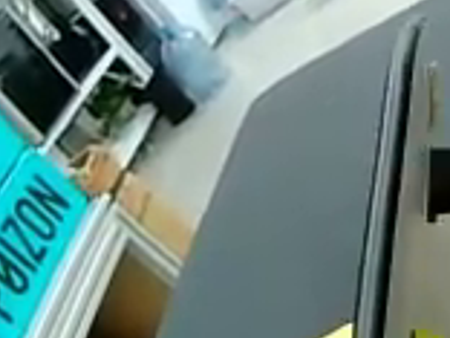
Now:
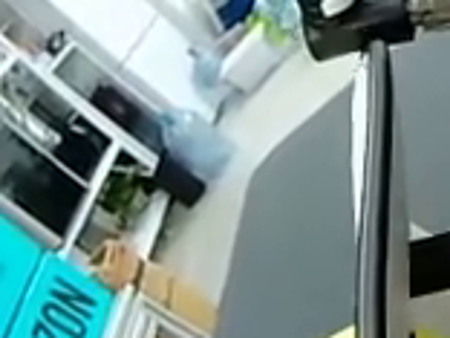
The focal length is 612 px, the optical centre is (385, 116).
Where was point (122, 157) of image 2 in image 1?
[117, 64]
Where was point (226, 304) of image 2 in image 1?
[205, 232]
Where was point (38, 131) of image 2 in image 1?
[39, 25]
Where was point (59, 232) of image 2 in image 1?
[42, 129]
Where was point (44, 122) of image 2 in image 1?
[46, 17]
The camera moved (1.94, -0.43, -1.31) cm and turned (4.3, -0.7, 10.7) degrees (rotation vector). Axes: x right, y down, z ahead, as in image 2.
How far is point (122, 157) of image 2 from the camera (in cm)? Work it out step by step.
Same point in image 1: (117, 64)
Lens distortion: too large to triangulate
Depth by eye ≈ 371.5 cm
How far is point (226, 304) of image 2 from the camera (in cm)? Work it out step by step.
Same point in image 1: (205, 232)
Lens distortion: too large to triangulate
Depth by eye ≈ 65.4 cm
